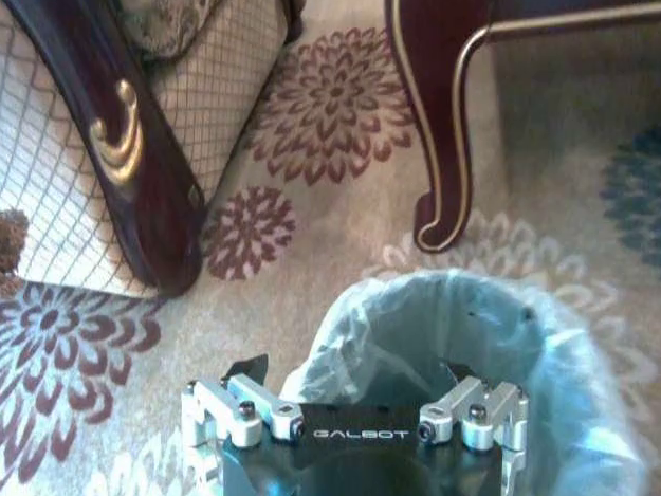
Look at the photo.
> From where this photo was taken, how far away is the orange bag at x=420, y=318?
I can't find the orange bag in this picture.
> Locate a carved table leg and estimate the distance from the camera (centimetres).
x=440, y=130, 52.3 cm
